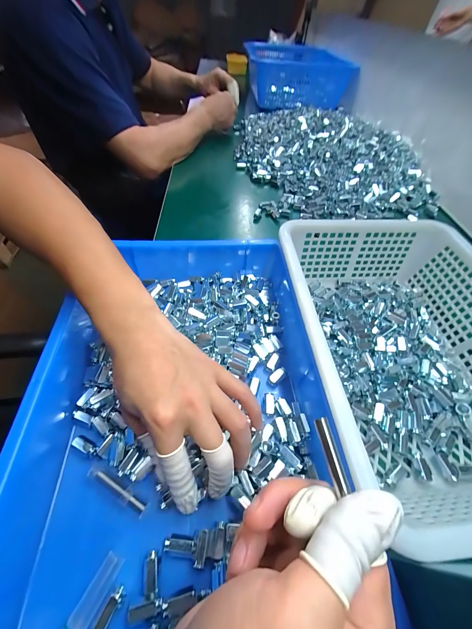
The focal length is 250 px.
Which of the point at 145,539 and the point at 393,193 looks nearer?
the point at 145,539

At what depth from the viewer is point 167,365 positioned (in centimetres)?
19.6

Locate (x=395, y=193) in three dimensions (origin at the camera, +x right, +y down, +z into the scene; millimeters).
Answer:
(327, -248, 522)

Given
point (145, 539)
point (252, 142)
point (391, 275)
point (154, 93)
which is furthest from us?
point (154, 93)

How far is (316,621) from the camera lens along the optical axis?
8.1 centimetres

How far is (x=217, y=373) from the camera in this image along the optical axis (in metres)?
0.207

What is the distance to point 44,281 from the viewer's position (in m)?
1.501

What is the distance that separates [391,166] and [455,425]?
56.3 centimetres

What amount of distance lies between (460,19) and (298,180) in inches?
54.89

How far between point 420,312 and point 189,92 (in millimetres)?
962

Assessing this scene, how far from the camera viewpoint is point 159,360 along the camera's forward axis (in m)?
0.197

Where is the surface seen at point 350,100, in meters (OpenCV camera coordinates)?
(0.399, -0.742, 0.882)

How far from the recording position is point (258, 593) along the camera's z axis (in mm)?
89

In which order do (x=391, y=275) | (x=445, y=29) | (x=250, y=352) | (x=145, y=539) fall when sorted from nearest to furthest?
(x=145, y=539), (x=250, y=352), (x=391, y=275), (x=445, y=29)

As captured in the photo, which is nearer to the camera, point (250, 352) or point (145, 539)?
point (145, 539)

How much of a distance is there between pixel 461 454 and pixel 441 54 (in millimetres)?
1111

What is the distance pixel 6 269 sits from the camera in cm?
141.1

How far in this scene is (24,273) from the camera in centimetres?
145.2

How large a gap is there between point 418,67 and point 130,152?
3.036 ft

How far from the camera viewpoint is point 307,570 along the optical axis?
3.66 inches

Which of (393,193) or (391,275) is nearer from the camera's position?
(391,275)

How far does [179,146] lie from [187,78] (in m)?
0.424

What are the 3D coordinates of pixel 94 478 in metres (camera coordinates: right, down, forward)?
(-0.118, 0.137, 0.212)
